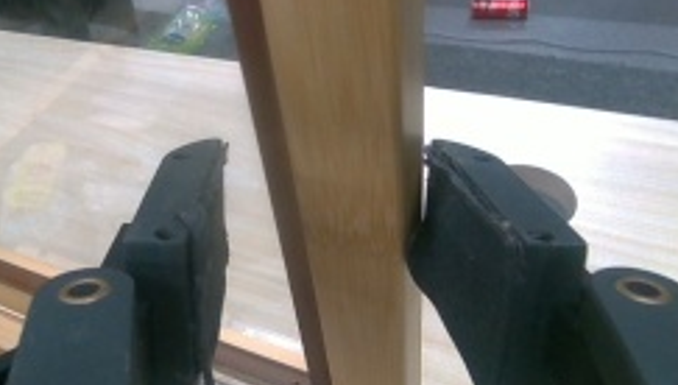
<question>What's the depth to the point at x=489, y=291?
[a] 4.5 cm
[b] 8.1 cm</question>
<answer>b</answer>
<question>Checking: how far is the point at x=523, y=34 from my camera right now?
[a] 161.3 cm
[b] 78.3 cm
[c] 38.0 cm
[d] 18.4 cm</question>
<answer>a</answer>
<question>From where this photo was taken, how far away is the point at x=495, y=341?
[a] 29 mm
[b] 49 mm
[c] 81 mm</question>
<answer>c</answer>
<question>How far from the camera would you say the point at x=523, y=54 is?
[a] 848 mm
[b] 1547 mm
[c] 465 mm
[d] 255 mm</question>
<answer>b</answer>
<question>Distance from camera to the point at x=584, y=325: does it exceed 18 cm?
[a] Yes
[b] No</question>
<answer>b</answer>
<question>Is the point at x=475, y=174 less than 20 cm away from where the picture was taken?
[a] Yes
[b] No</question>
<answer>a</answer>
